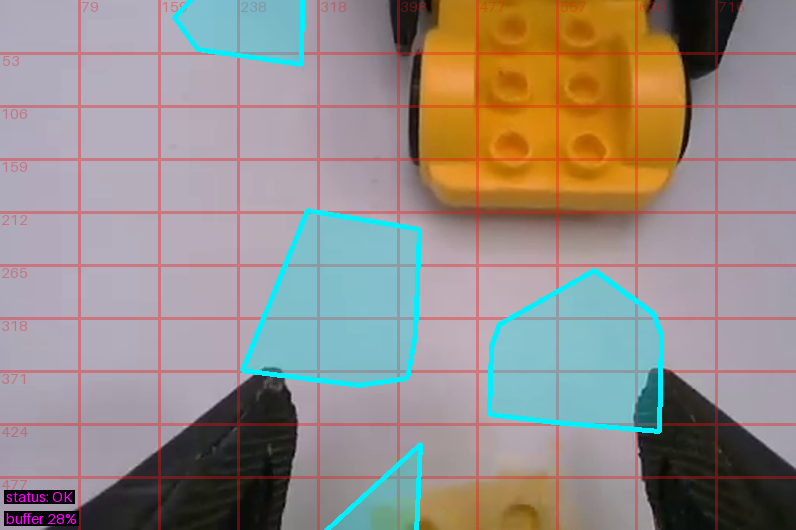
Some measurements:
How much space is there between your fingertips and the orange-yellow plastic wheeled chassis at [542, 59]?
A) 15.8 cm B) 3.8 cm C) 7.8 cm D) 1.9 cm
C
